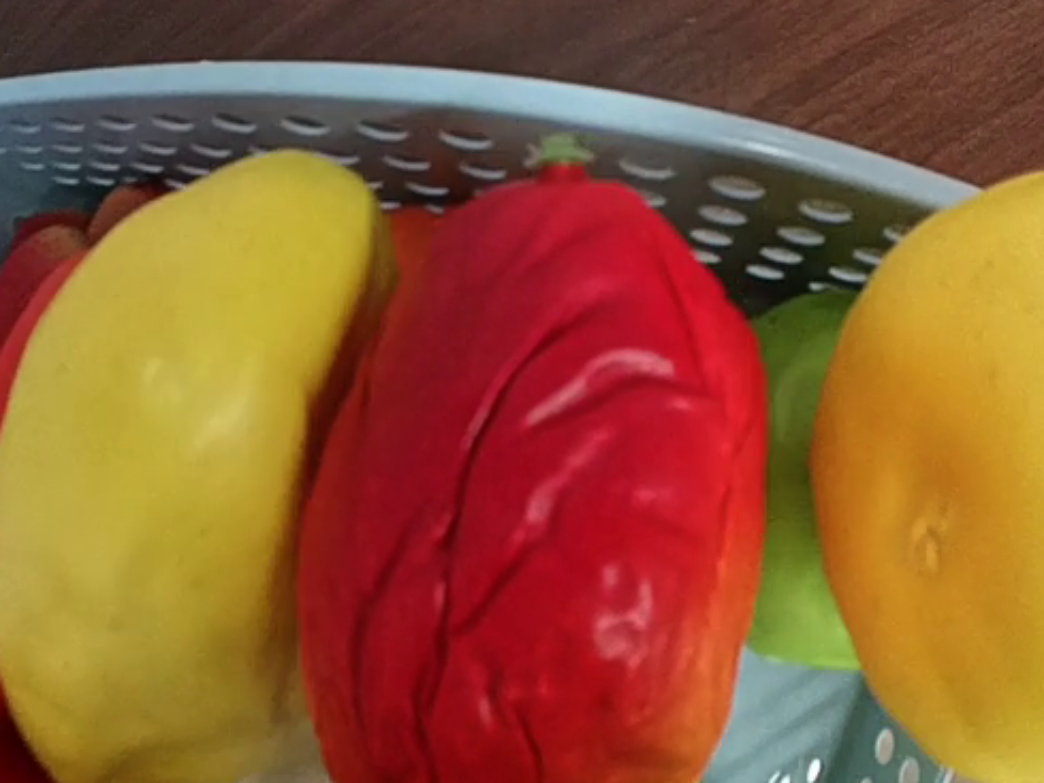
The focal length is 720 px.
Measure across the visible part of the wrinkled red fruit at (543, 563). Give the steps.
Actual size: about 4.7 cm
Endpoints: (299, 563), (758, 563)
Size in pixels = 758 - 299 = 459 px
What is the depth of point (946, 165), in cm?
16.0
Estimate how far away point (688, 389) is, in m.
0.06
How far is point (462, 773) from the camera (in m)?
0.06
